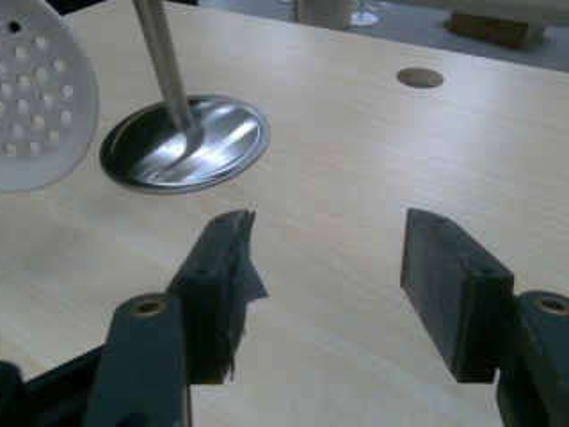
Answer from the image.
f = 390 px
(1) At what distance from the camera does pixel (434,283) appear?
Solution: 84 mm
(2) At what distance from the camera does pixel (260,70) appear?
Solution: 437 mm
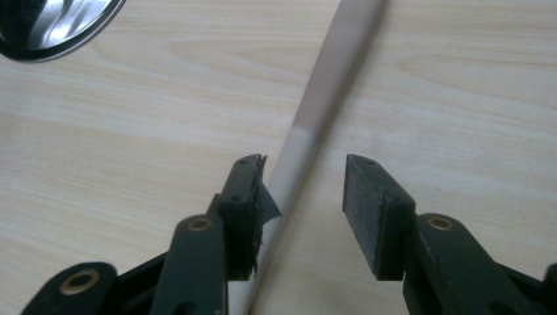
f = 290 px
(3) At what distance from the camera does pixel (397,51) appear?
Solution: 163 mm
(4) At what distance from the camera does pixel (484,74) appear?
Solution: 150 mm
